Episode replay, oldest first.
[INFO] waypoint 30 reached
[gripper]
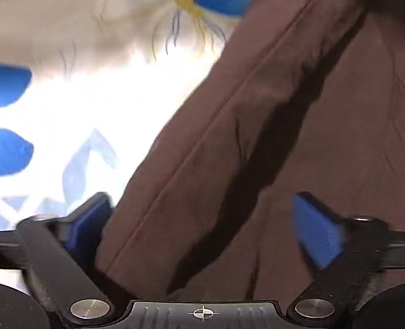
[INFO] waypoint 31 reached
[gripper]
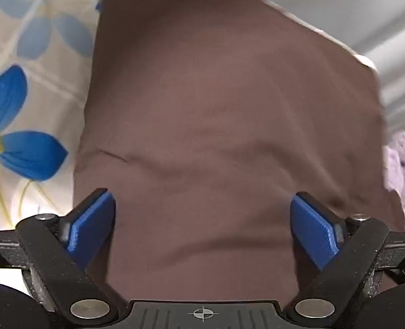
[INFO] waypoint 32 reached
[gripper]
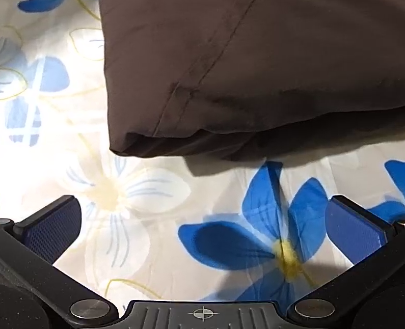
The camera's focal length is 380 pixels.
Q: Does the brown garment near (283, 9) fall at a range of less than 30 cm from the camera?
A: yep
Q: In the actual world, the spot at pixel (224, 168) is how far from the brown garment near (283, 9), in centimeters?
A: 10.2 cm
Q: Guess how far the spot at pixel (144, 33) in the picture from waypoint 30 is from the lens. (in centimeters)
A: 20.1 cm
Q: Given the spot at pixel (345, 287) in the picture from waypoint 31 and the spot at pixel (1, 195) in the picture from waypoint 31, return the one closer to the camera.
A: the spot at pixel (345, 287) in the picture from waypoint 31
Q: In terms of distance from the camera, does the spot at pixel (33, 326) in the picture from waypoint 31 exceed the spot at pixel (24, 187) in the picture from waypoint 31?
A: nope
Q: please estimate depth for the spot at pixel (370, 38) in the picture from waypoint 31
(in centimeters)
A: 53.4 cm
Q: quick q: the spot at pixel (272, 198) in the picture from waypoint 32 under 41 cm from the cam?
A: yep
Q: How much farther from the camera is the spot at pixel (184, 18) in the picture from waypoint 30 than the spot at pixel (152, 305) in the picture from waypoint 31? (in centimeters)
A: 14.7 cm
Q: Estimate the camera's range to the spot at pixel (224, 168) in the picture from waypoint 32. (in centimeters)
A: 23.3 cm
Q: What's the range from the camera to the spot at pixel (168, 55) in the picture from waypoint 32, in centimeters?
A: 17.3 cm
